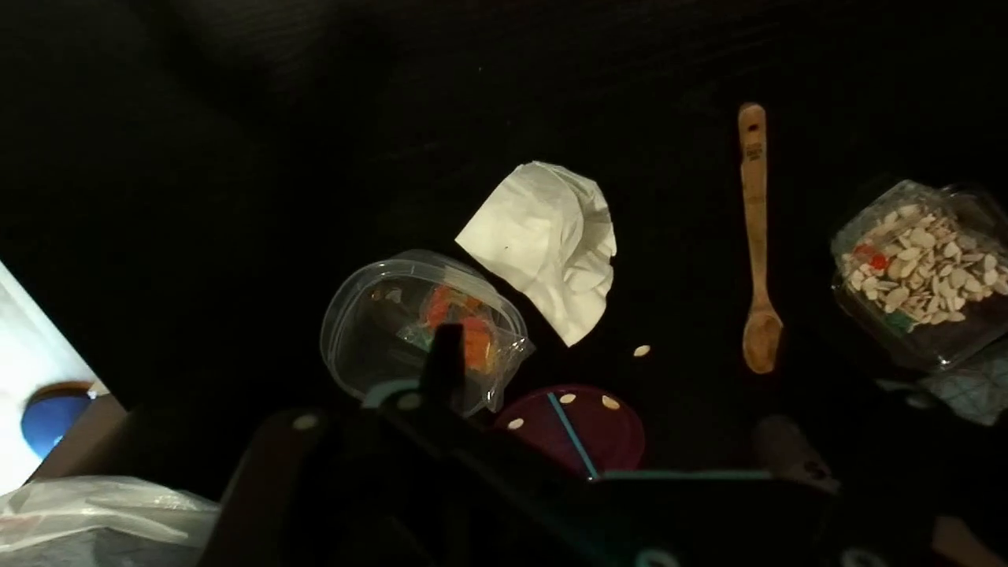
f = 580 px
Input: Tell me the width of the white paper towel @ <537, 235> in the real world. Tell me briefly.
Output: The width of the white paper towel @ <537, 235> is 14.1 cm.
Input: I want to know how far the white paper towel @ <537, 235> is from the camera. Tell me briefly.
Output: Measured from the camera, the white paper towel @ <537, 235> is 53.9 cm away.
